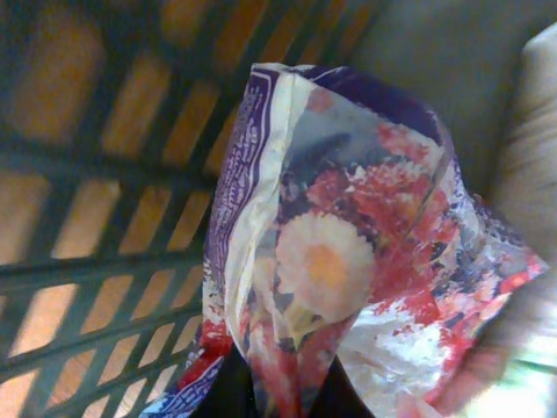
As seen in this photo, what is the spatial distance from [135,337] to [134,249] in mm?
53

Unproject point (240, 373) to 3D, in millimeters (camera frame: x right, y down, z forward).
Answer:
(-7, 30, 70)

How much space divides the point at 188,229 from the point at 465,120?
13.1cm

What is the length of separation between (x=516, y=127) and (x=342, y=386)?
147 mm

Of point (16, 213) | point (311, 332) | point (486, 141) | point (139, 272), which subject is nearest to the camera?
point (311, 332)

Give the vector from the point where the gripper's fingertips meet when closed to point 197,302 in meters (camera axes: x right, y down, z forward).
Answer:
(-0.042, 0.014, 0.100)

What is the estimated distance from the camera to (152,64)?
10.0 centimetres

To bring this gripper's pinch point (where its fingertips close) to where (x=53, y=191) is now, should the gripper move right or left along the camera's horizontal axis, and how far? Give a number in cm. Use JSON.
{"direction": "left", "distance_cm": 5.8}

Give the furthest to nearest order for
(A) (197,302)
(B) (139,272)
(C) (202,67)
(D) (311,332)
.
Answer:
(A) (197,302) > (B) (139,272) > (C) (202,67) > (D) (311,332)

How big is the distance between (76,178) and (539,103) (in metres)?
0.176

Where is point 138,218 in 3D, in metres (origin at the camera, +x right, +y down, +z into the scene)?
(-0.047, 0.003, 0.127)

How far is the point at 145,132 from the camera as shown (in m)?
0.111

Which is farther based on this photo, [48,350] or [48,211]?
[48,350]

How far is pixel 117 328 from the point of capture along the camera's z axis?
15.0 cm

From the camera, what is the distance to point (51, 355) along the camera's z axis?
0.127 metres

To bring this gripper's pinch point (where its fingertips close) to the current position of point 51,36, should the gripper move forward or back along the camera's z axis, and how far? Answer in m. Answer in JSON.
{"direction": "back", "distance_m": 0.017}

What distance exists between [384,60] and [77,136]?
14.3 centimetres

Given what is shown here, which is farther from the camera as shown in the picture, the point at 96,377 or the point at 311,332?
the point at 96,377

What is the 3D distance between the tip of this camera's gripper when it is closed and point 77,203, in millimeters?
67

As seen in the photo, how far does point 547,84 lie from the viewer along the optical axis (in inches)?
6.02

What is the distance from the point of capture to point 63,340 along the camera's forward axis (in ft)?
0.420

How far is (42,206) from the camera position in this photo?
0.096m

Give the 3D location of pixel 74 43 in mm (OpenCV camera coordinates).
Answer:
(-44, -36, 82)

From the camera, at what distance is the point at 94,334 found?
14.0cm

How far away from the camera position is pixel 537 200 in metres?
0.157

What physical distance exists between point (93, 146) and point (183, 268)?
3.14 inches

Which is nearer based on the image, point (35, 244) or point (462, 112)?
point (35, 244)
